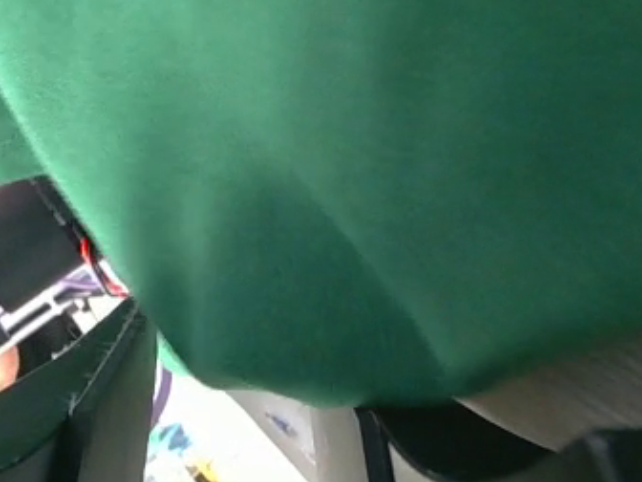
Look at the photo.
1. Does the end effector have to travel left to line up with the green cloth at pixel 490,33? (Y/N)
N
